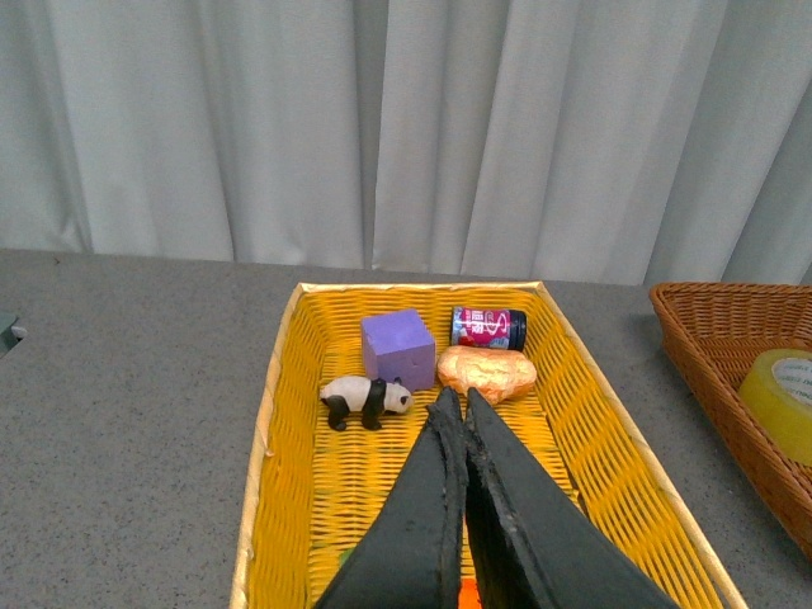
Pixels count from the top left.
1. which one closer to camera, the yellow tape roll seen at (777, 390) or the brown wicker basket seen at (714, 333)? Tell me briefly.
The yellow tape roll, I think.
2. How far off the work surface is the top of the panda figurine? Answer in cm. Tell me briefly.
It reaches 4.9 cm.
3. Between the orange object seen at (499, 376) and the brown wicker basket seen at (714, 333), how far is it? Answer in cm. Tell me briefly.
Estimated: 32.4 cm.
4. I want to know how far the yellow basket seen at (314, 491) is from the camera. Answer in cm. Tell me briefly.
Around 39.8 cm.
